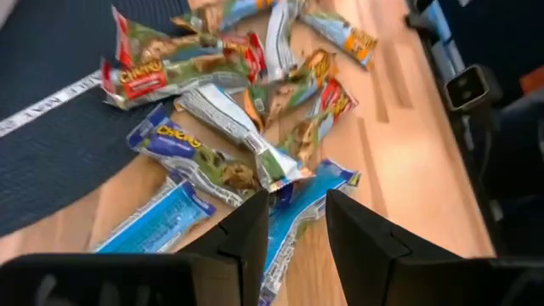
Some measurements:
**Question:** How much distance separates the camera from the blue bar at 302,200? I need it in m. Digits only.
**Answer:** 0.206

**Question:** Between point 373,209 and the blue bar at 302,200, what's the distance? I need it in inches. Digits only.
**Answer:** 3.4

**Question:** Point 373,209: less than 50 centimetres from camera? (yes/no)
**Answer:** Yes.

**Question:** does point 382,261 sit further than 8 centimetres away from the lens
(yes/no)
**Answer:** No.

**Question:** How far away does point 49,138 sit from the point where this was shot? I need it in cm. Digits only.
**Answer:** 18.5

